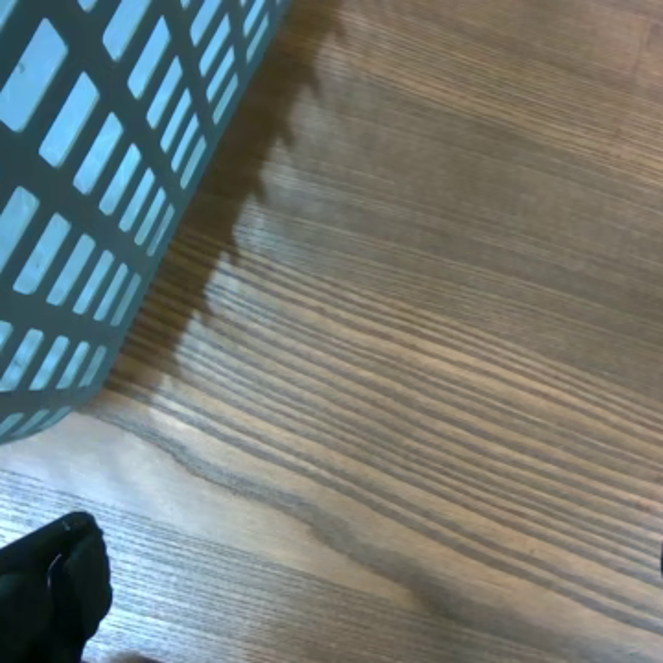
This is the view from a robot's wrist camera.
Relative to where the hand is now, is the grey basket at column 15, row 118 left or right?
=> left
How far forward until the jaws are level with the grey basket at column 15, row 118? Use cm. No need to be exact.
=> 9 cm
